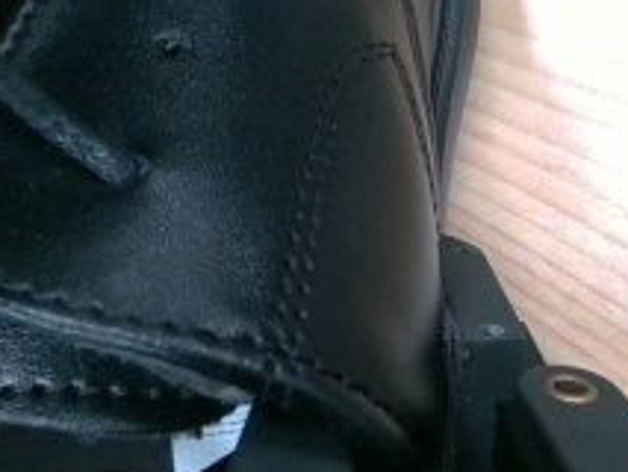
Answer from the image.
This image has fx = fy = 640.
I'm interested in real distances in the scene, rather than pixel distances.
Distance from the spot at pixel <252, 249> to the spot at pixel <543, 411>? Just about 3.6cm.
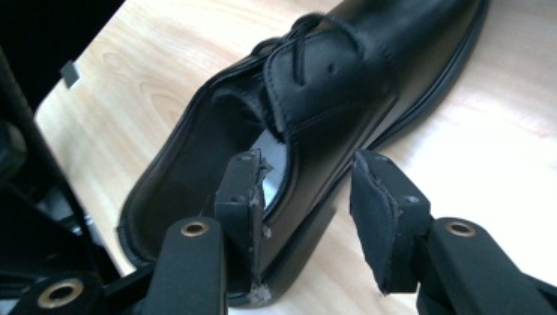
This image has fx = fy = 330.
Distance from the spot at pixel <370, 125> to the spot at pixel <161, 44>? Just about 28.8cm.
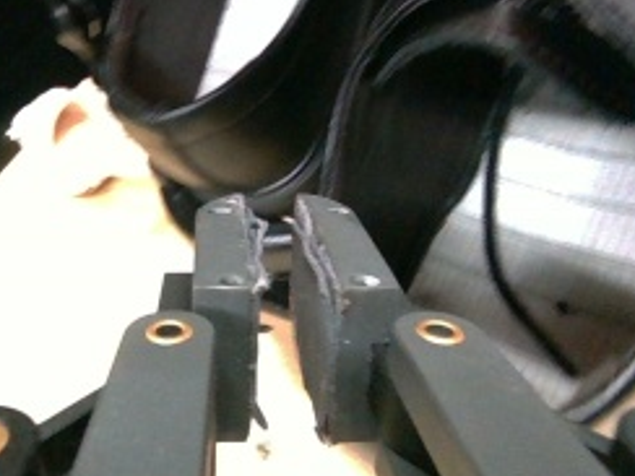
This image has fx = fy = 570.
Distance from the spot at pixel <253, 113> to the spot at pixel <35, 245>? Just about 31.4cm.
